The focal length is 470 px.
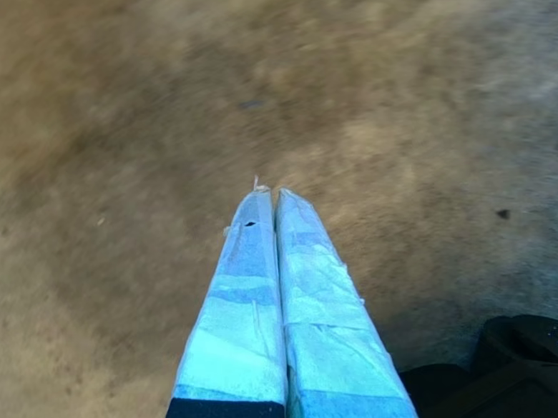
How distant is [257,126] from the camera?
476 millimetres

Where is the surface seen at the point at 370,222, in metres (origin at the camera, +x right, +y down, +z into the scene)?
(0.095, 0.015, 0.510)

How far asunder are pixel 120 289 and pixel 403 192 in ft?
1.073

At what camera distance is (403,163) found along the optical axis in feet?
1.637

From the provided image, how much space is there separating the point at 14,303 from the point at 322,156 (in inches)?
15.10

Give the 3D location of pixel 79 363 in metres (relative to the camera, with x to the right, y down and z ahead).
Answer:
(-0.238, 0.184, 0.518)

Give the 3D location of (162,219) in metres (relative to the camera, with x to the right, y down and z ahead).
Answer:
(-0.128, 0.012, 0.489)

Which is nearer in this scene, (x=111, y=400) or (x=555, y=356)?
(x=555, y=356)

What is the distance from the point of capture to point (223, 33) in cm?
45.3

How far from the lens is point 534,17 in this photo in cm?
47.7

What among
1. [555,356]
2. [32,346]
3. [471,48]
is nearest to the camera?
[555,356]

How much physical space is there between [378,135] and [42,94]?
344 mm

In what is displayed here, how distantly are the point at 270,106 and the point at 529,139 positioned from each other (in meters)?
0.268

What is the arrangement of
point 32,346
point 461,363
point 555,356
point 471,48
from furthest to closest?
point 461,363, point 32,346, point 471,48, point 555,356

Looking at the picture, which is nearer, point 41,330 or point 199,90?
point 199,90

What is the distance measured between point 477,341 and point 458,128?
0.241 meters

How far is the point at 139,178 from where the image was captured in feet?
1.564

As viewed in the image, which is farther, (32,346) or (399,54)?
(32,346)

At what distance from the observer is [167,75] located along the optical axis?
17.98 inches

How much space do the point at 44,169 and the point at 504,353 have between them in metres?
0.511

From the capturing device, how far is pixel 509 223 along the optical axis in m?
0.523

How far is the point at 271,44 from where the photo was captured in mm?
460

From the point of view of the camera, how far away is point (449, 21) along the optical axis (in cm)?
47.1
